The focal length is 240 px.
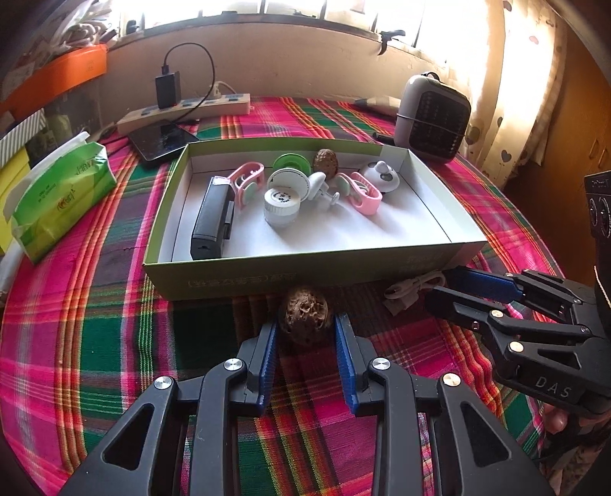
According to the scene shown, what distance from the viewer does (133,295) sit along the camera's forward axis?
123mm

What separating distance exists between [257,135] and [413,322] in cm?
28.5

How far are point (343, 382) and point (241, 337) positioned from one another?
0.207 feet

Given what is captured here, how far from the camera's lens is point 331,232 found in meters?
0.179

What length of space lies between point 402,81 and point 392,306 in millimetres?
663

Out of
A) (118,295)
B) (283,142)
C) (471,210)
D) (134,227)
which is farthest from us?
(471,210)

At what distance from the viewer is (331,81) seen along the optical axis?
462mm

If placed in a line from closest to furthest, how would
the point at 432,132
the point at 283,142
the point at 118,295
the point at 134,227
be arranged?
the point at 118,295 → the point at 134,227 → the point at 283,142 → the point at 432,132

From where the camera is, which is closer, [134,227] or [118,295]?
[118,295]

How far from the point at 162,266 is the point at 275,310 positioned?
0.223 ft

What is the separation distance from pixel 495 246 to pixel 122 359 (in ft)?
1.171

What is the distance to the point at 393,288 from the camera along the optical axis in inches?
5.88

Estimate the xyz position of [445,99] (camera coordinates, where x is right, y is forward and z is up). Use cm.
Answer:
(19.9, 23.1, 22.6)

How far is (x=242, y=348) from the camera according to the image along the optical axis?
9.0 cm

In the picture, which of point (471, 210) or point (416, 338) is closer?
point (416, 338)

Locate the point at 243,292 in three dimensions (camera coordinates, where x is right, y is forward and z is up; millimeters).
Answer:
(-35, 131, -19)

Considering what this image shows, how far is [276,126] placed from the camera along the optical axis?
1.006 feet

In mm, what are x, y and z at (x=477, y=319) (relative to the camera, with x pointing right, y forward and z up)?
(91, 97, -32)

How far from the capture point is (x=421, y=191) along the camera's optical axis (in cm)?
22.7

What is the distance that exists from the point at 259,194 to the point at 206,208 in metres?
0.068

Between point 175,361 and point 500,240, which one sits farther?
point 500,240

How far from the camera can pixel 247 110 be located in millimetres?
337

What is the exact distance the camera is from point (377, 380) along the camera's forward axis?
0.236ft
